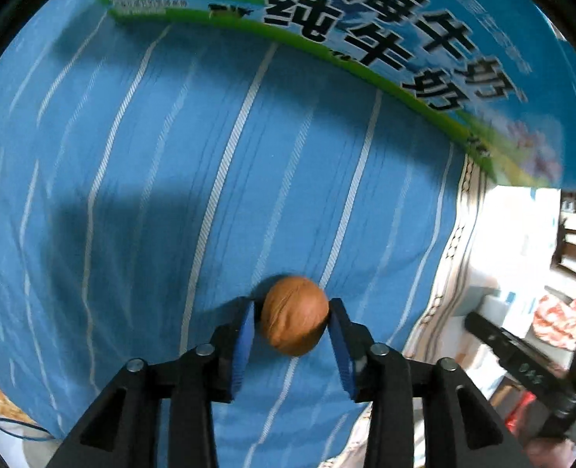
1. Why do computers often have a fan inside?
The fan moves air over hot parts to keep them from overheating.
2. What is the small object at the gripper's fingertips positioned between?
Two black gripper fingers
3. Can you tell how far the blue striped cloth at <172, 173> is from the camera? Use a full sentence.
The distance from the camera to the blue striped cloth at <172, 173> is 0.099 meters.
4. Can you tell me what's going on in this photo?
A black robot gripper has its fingers around a small brown rounded object over a blue striped cloth, with a box bearing East Asian characters at the top and part of another black device at the right.
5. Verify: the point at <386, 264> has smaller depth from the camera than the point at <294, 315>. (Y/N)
N.
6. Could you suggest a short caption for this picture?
Robot gripper at work over striped fabric
